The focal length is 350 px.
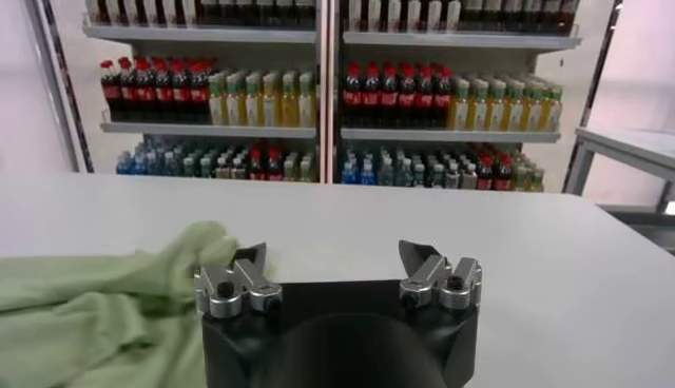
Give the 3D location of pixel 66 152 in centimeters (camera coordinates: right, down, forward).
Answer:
(-172.5, -30.2, 217.5)

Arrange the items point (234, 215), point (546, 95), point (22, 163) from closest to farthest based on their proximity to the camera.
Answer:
1. point (234, 215)
2. point (546, 95)
3. point (22, 163)

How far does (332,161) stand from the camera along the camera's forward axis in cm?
140.2

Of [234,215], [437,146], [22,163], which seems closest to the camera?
[234,215]

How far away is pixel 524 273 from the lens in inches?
15.95

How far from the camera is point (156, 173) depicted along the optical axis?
1485 mm

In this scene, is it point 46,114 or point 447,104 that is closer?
point 447,104

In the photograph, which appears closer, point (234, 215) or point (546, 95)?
point (234, 215)

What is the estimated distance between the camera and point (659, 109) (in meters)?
2.011

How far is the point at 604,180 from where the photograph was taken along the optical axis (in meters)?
2.212

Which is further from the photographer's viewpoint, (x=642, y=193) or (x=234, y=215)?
(x=642, y=193)

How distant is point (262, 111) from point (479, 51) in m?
1.041

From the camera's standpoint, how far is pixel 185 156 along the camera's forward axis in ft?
5.116

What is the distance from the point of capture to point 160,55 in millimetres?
1635

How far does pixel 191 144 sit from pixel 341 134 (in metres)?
0.769

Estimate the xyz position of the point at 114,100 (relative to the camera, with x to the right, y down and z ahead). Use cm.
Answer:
(-92.3, -40.7, 141.1)

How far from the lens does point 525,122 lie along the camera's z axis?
1414mm

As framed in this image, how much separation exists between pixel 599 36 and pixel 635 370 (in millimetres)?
1421

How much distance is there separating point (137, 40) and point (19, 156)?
1113 millimetres

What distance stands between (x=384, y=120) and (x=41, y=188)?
1143mm

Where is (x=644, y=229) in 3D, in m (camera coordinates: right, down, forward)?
(1.970, 0.189, 2.217)

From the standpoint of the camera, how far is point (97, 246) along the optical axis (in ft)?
1.362

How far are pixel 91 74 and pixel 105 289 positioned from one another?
226.2 centimetres
